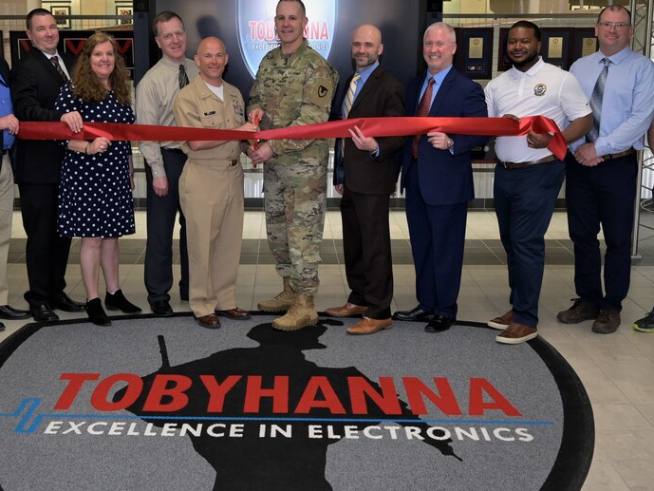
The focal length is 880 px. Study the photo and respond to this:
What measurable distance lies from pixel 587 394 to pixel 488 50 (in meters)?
5.13

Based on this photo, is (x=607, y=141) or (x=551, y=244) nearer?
(x=607, y=141)

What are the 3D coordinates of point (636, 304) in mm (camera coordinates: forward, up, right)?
(5931, -385, 2032)

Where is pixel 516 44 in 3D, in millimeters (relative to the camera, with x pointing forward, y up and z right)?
(4782, 1086, 1022)

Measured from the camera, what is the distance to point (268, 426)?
385 centimetres

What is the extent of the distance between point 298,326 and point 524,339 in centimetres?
128

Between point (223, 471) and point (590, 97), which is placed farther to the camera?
point (590, 97)

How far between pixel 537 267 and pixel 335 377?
138 cm

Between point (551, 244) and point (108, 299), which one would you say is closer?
point (108, 299)

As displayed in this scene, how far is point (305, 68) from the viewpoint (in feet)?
16.0

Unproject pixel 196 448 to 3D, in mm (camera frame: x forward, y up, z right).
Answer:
(3636, -838, -537)

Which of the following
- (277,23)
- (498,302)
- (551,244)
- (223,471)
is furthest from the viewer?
(551,244)

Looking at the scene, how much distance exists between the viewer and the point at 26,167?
5.05 meters

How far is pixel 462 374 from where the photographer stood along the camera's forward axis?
178 inches

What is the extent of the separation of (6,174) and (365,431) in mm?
2681

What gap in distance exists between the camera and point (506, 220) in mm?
5160

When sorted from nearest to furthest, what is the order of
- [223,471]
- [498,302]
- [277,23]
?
1. [223,471]
2. [277,23]
3. [498,302]

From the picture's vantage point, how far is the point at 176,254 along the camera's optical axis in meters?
7.53

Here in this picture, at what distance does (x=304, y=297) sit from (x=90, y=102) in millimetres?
1662

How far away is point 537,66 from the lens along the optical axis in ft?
16.0

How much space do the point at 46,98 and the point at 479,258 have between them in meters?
3.81

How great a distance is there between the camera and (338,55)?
658 centimetres

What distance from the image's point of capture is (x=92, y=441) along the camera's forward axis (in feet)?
12.1
